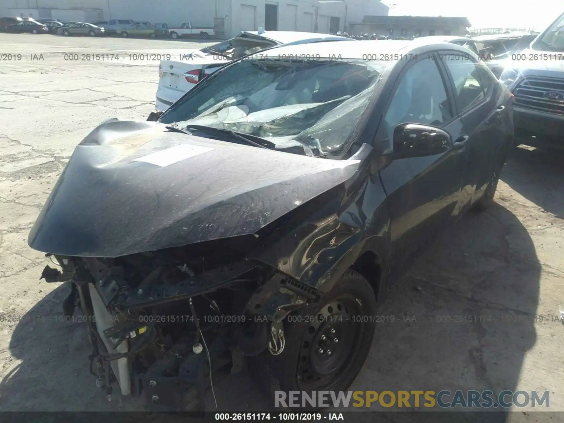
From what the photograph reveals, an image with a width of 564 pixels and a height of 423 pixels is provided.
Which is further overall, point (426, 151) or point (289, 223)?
point (426, 151)

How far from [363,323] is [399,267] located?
1.73 ft

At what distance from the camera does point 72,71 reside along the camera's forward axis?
1527 centimetres

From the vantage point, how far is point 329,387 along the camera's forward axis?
95.5 inches

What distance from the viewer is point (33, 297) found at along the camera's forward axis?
10.8ft

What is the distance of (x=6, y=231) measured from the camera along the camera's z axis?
413cm

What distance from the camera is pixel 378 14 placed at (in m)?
68.3

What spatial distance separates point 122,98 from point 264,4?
3974 cm

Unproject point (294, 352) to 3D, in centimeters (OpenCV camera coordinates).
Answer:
(6, 67, 210)

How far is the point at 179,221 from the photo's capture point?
1875mm

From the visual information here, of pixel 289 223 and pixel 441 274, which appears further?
pixel 441 274

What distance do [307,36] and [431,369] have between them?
6832 mm

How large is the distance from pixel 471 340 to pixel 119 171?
250 centimetres

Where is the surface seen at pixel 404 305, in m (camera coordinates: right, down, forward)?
(0.93, 0.71, 3.34)

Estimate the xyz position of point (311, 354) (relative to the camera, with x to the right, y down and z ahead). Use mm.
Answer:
(149, 730, 2238)

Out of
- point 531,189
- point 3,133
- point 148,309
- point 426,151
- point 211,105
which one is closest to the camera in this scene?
point 148,309

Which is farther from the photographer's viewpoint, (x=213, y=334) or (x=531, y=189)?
(x=531, y=189)

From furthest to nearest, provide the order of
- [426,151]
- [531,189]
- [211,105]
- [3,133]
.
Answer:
1. [3,133]
2. [531,189]
3. [211,105]
4. [426,151]

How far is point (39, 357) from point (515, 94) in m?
6.45

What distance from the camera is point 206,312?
81.8 inches

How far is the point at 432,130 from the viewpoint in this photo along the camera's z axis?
2.49 meters

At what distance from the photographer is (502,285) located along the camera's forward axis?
11.8 ft

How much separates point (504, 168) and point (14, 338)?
632 cm
